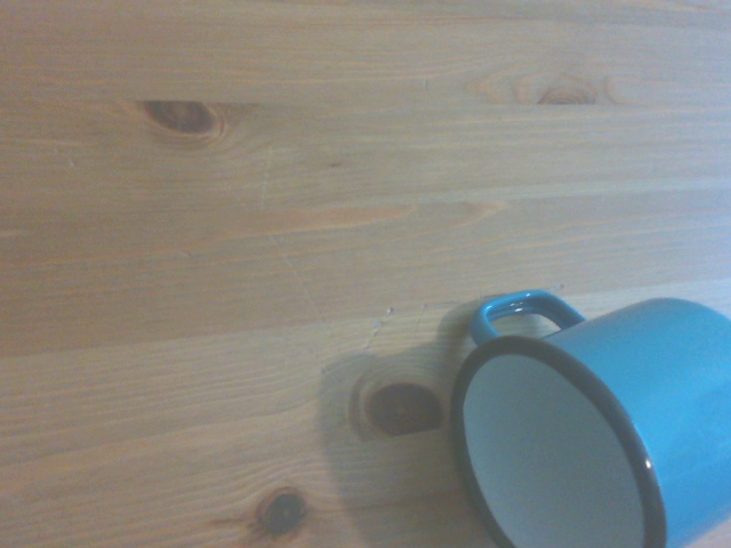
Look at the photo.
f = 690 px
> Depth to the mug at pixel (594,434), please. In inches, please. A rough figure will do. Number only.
8
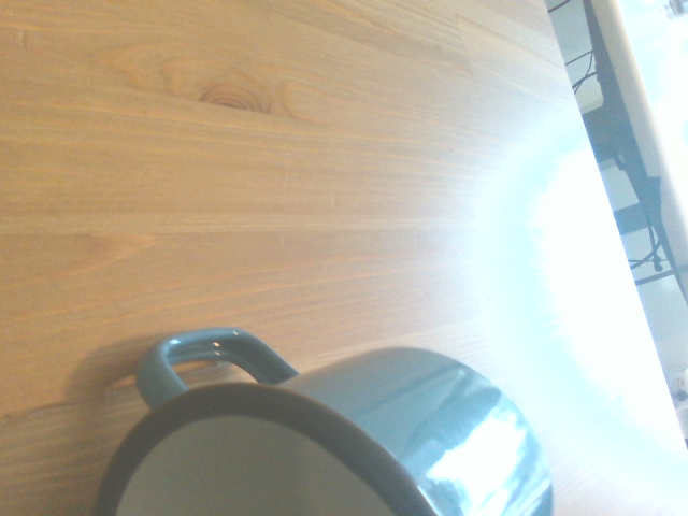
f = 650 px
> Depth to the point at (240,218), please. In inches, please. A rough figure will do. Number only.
9
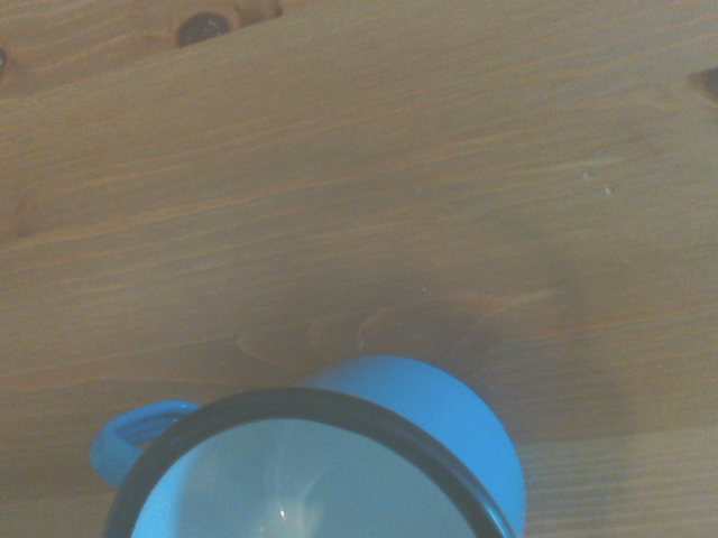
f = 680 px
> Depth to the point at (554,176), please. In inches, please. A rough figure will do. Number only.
7
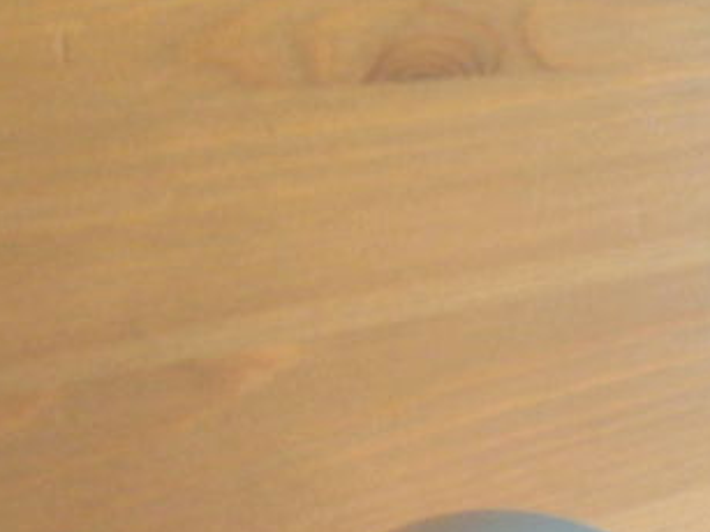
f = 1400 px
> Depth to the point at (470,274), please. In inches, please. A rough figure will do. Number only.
11
